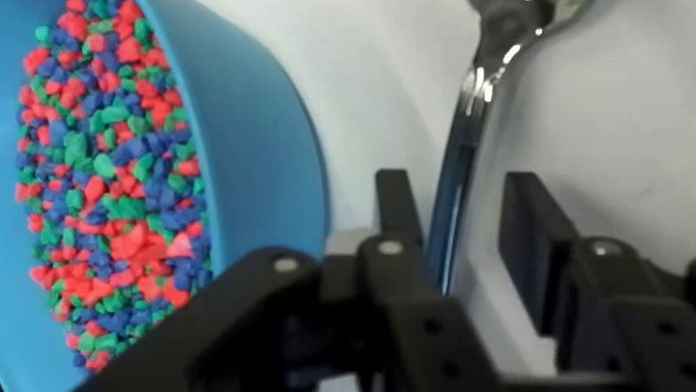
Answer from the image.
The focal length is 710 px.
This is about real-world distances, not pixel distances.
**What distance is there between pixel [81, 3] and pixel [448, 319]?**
About 19.2cm.

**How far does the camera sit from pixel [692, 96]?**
About 14.9cm.

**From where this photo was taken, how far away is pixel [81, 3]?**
About 23.8cm.

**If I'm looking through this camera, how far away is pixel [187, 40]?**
About 17.1cm.

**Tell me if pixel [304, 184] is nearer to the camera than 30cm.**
Yes.

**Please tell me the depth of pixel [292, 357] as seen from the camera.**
About 12.0cm.

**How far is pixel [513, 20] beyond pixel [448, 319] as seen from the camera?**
About 6.2cm.

